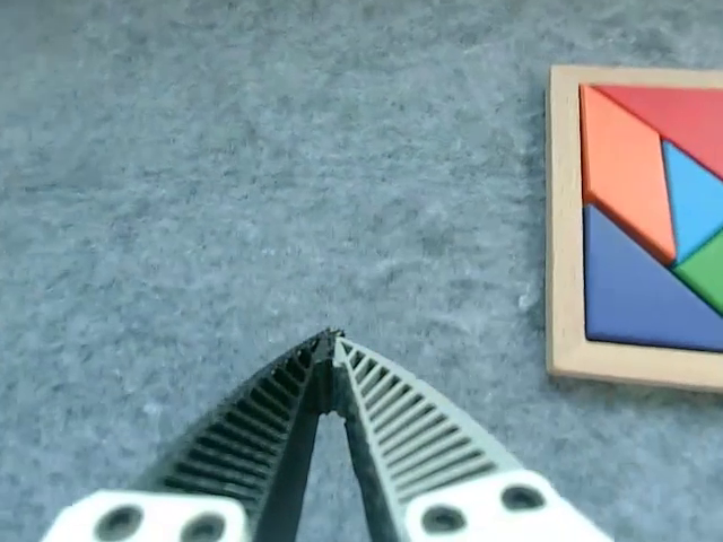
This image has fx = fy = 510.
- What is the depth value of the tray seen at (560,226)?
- Roughly 16.8 centimeters.
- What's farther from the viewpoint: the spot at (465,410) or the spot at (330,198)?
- The spot at (330,198).
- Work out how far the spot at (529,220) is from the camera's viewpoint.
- Roughly 17.9 centimeters.
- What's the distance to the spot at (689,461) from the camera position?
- Roughly 14.5 centimeters.
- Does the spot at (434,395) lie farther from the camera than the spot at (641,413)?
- No.
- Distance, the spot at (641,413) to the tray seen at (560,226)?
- Roughly 6.2 centimeters.
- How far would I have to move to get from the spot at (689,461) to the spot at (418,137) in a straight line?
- Roughly 13.7 centimeters.
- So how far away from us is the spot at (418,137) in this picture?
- Roughly 19.6 centimeters.
